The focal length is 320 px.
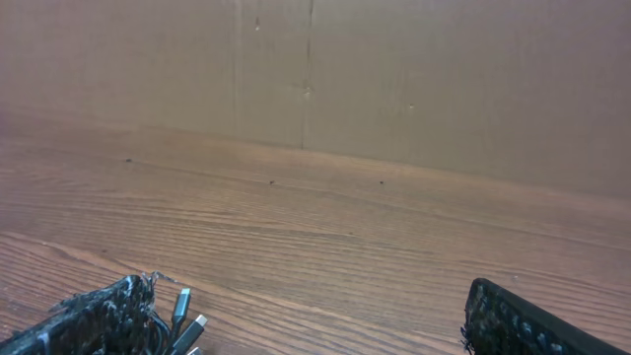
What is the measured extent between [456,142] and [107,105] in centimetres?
75.0

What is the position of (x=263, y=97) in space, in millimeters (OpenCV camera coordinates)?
(-97, -155, 632)

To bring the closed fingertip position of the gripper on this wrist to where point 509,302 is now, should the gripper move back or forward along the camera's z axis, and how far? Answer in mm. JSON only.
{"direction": "back", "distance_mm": 19}

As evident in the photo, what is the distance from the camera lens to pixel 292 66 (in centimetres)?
59.5

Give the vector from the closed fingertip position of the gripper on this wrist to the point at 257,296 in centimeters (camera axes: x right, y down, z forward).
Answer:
(-5.4, 8.4, 21.9)

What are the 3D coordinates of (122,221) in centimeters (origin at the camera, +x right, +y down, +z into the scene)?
(-24.3, 5.8, 40.6)

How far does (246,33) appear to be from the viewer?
1.935 ft

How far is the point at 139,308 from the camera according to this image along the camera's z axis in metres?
0.086

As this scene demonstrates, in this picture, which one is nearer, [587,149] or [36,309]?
[36,309]

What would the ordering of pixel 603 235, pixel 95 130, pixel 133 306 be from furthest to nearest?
pixel 95 130 → pixel 603 235 → pixel 133 306

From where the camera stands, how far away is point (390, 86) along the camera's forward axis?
0.569m

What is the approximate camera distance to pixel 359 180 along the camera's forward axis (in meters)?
0.544

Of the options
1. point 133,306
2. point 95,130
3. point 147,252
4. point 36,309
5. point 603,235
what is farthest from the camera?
point 95,130

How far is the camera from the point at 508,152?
567mm

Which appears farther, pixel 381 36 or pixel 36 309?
pixel 381 36

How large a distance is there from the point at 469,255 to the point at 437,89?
30.1 centimetres

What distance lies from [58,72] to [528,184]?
1008mm

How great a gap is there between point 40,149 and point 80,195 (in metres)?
0.226

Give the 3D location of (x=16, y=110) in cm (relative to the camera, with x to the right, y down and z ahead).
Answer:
(-71.7, -15.7, 76.7)

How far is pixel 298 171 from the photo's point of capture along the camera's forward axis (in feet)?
1.854

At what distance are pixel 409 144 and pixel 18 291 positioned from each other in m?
0.577

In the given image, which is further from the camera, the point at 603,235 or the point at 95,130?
the point at 95,130

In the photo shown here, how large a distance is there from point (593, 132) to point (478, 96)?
0.634 ft

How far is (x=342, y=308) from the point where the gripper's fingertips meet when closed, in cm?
23.2

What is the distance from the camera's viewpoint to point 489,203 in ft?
1.643

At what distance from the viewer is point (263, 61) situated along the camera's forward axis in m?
0.604

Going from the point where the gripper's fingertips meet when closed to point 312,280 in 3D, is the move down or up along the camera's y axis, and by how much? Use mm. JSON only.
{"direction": "down", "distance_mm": 75}
